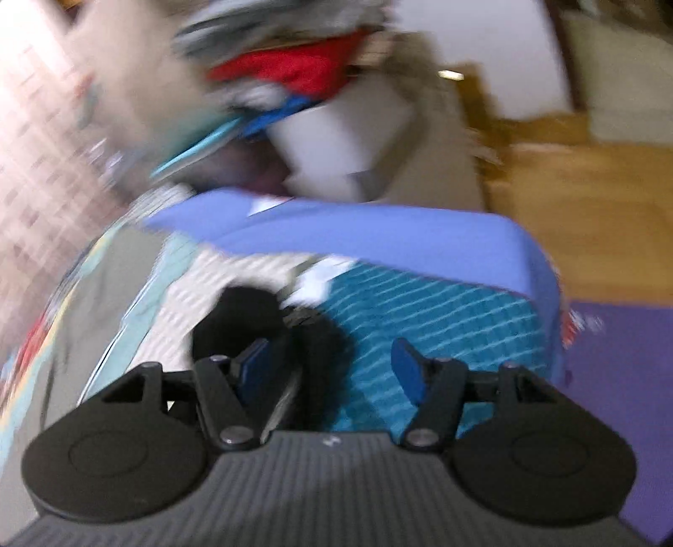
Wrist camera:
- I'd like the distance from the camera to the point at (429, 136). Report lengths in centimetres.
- Roughly 48.7 cm from the viewpoint.
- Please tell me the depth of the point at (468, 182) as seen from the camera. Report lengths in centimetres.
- 64.7 cm from the camera.
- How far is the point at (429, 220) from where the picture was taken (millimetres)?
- 277 mm.
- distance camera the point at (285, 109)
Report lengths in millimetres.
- Roughly 348 mm from the viewpoint.
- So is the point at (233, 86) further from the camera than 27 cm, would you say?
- yes
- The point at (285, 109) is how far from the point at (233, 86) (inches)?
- Approximately 3.5 in.
